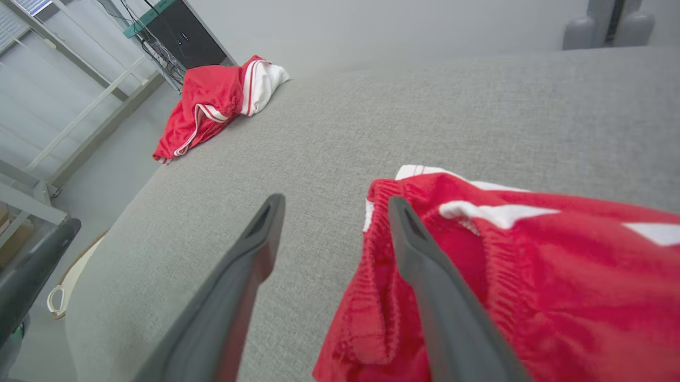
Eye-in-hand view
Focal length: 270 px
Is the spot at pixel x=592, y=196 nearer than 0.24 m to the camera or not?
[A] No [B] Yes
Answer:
B
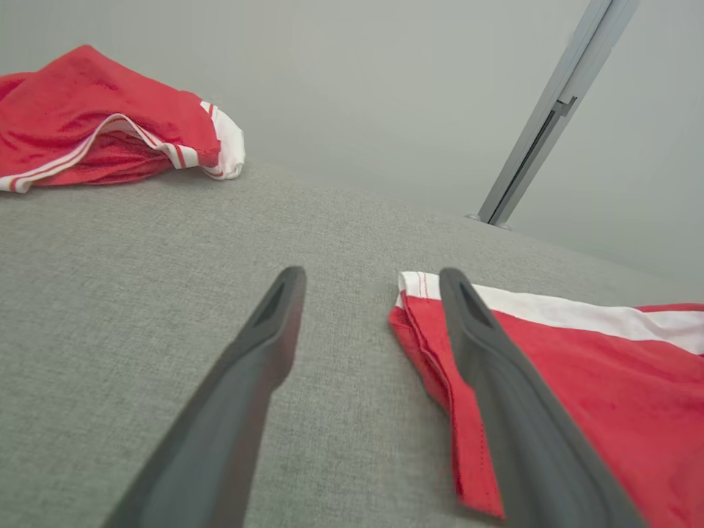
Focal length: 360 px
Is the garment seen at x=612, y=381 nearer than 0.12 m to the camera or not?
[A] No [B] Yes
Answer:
A
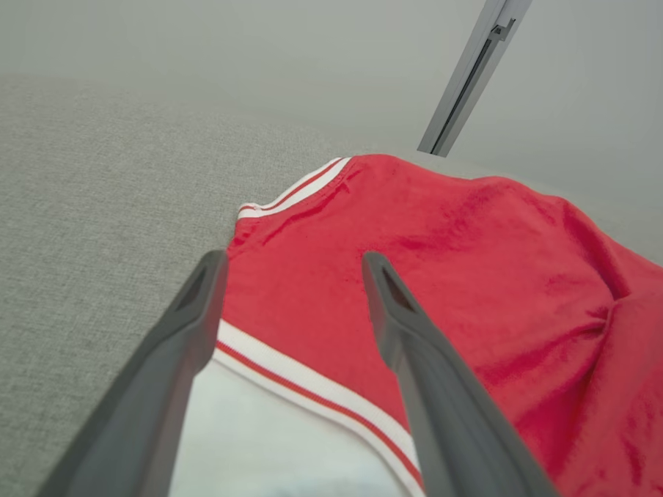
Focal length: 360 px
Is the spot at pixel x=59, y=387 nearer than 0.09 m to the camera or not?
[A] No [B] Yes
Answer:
A
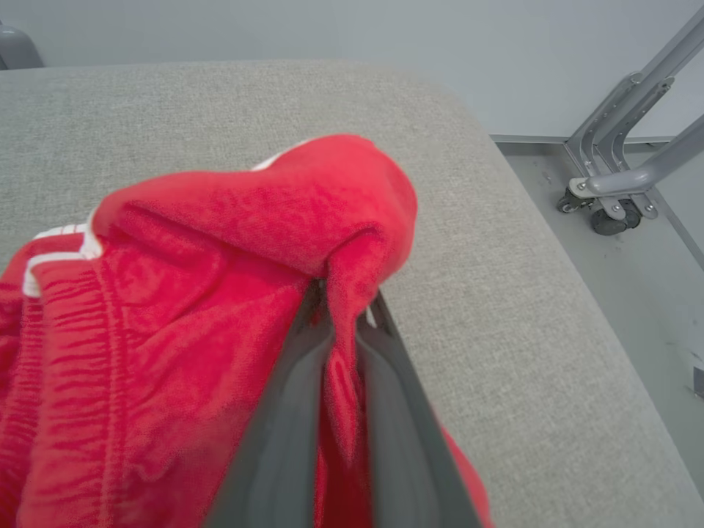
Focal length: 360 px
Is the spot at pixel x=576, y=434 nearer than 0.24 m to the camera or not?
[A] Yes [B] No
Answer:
A
